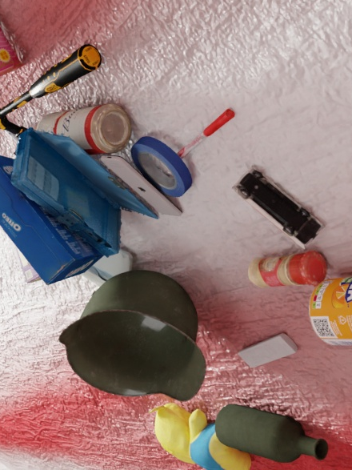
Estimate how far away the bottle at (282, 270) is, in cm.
92.9
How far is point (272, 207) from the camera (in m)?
0.859
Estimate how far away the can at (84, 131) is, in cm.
104.3
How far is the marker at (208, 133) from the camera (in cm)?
91.3
